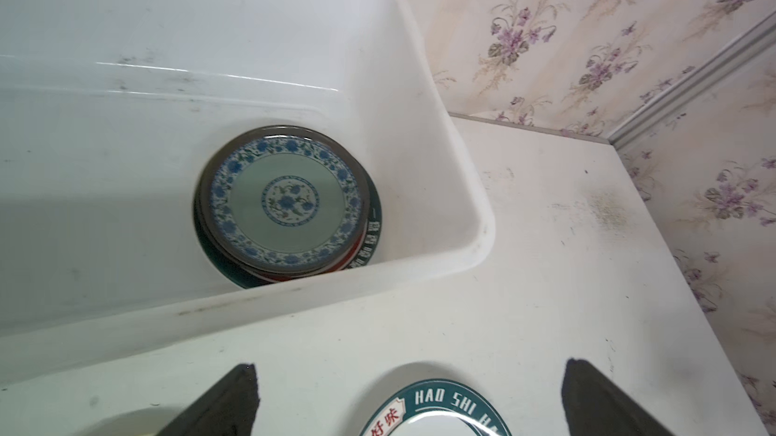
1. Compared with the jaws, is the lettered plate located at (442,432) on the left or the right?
Right.
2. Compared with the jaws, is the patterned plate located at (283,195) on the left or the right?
Left.
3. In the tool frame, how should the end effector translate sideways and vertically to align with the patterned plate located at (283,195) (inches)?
Left 5.1 in, down 2.0 in.
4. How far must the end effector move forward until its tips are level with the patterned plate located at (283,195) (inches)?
About 8.7 in.
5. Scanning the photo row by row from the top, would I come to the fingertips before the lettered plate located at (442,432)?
Yes.
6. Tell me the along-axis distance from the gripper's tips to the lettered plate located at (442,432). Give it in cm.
About 10.5 cm.
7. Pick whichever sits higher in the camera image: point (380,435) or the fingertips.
The fingertips.
